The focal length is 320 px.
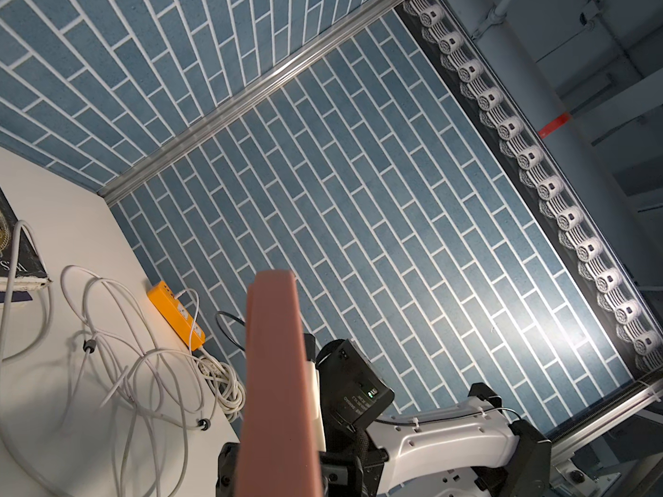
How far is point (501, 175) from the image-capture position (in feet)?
2.600

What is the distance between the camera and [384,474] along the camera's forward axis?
0.315 metres

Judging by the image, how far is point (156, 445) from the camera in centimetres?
36.1

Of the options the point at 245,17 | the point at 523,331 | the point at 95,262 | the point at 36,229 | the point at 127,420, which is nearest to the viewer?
the point at 127,420

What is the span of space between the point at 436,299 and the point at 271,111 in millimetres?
547

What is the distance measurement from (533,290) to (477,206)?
0.688ft

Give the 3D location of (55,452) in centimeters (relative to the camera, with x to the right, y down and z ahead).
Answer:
(-24.2, 16.8, 23.0)

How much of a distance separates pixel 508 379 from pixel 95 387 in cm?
80.3

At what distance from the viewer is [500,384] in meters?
0.765

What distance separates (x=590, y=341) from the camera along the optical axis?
797 mm

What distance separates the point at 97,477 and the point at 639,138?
2.812 metres

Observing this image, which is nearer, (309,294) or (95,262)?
(95,262)

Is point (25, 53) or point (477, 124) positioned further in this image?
point (477, 124)

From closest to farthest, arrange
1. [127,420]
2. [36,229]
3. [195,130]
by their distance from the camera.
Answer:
[127,420] → [36,229] → [195,130]

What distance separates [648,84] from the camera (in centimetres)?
190.4

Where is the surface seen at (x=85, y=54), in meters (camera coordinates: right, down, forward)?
(-0.342, -0.252, 0.399)

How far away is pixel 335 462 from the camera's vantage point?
22.6cm

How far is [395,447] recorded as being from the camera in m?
0.328

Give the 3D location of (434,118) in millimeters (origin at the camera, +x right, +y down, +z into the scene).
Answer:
(218, -269, 782)

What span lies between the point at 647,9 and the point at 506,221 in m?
1.922

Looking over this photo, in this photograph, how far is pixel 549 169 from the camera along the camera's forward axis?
801mm

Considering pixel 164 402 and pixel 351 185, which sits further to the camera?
pixel 351 185

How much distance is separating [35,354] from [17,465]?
104 millimetres
